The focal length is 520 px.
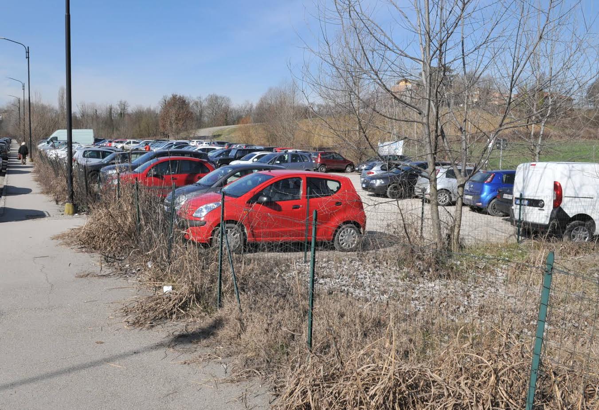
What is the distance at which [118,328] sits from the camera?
624 centimetres

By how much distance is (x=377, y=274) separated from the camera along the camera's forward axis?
7.45 m

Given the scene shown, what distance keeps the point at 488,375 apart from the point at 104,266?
716 centimetres

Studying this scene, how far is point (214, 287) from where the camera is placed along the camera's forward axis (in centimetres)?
679

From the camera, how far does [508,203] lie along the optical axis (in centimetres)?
1515

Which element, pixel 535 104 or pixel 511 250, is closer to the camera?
pixel 535 104

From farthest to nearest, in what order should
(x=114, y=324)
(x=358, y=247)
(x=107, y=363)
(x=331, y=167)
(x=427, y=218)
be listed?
(x=331, y=167)
(x=427, y=218)
(x=358, y=247)
(x=114, y=324)
(x=107, y=363)

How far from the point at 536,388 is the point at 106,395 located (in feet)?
11.5

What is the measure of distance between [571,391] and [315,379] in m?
1.82

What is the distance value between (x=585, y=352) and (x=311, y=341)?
2413mm

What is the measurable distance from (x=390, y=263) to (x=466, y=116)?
2.87 meters

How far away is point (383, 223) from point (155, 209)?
16.5 feet

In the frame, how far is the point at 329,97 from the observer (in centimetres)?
823

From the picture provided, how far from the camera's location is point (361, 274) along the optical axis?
728 cm

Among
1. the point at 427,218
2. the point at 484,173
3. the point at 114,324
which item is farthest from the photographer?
the point at 484,173

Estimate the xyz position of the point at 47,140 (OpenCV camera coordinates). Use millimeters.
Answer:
(-27957, -7149, 57906)

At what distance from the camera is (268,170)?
11766 mm

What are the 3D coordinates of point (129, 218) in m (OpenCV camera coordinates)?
(-3.21, 0.26, 9.86)

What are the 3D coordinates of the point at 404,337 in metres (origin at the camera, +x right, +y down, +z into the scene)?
(0.95, 1.20, 4.75)

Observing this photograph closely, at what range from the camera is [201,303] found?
21.9 ft

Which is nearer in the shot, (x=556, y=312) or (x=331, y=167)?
(x=556, y=312)

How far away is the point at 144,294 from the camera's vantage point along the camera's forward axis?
7402mm

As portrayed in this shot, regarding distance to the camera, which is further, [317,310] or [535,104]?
[535,104]
